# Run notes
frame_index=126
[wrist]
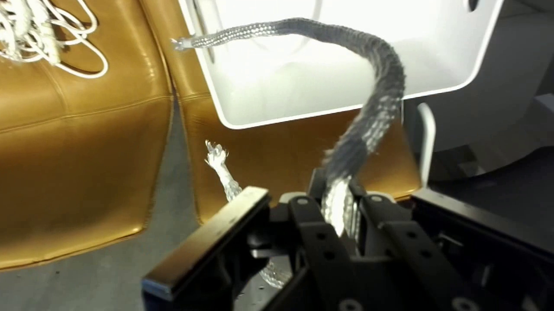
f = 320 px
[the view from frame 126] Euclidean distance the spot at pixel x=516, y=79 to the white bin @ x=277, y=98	93.5 cm
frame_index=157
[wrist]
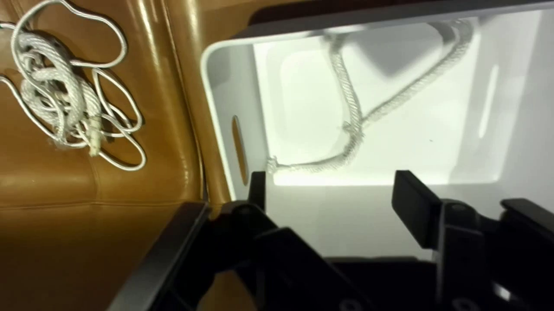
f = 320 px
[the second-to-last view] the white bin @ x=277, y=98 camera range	53.5 cm
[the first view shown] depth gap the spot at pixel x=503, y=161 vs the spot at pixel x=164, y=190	67.2 cm
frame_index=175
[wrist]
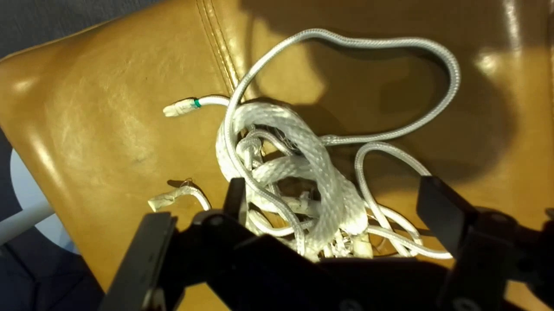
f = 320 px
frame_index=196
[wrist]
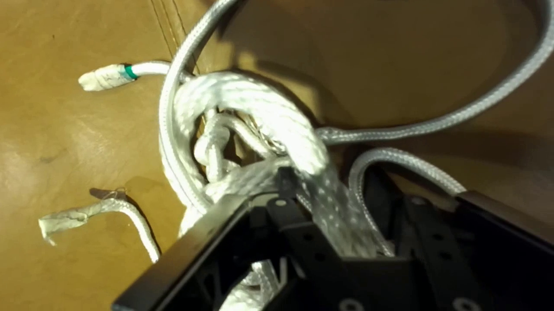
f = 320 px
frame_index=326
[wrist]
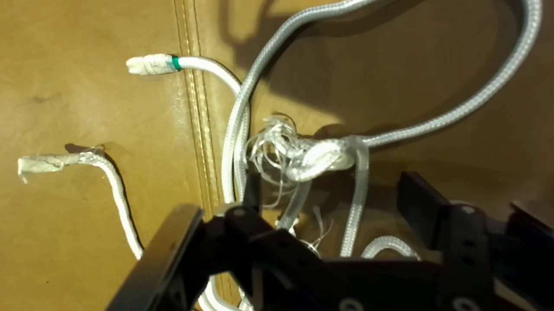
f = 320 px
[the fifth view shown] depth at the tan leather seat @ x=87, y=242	22.8 cm
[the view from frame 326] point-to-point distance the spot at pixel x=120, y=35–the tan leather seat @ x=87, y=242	14.5 cm
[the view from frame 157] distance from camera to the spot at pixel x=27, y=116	52.1 cm
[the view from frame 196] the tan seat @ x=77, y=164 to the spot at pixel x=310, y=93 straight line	15.2 cm
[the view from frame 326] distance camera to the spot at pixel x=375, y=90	17.0 cm
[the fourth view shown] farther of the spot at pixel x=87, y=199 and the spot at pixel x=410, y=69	The spot at pixel x=87, y=199
